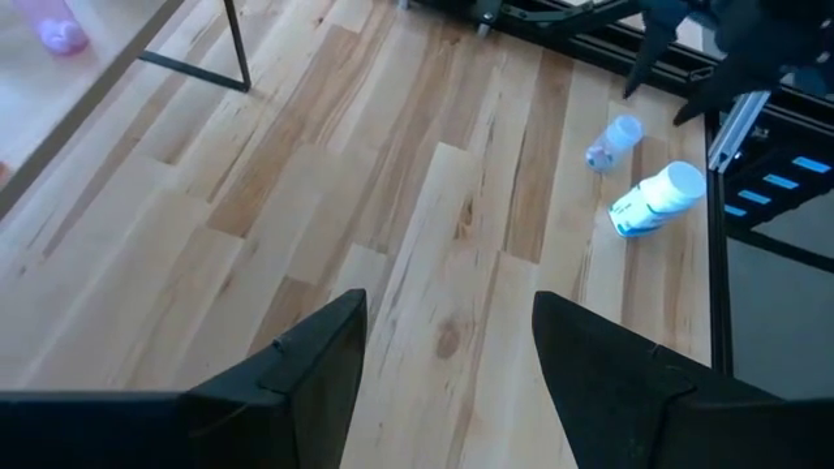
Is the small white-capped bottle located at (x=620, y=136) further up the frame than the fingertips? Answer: yes
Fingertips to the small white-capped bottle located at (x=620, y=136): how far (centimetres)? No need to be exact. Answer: 39
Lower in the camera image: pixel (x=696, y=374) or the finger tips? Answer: pixel (x=696, y=374)
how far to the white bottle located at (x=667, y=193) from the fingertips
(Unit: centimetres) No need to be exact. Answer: 34
